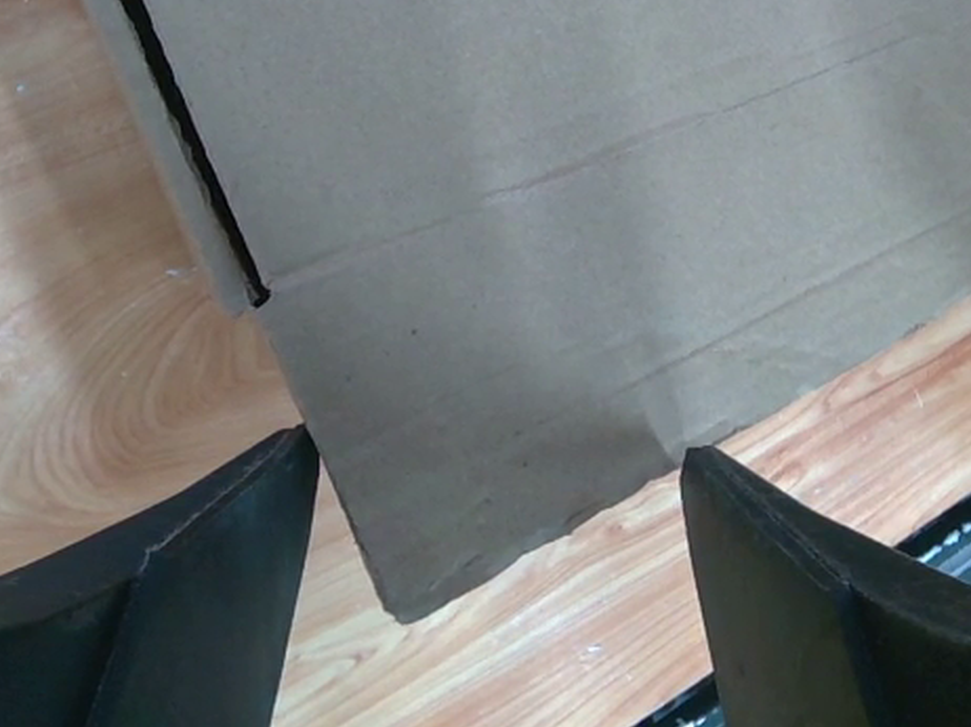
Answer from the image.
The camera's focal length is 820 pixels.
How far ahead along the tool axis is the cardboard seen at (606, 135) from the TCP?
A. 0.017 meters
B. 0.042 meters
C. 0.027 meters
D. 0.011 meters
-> B
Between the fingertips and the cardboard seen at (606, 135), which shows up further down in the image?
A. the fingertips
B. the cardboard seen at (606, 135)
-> A
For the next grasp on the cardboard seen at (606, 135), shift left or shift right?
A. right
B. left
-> A
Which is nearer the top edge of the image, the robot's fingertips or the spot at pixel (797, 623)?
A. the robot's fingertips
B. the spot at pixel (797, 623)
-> A
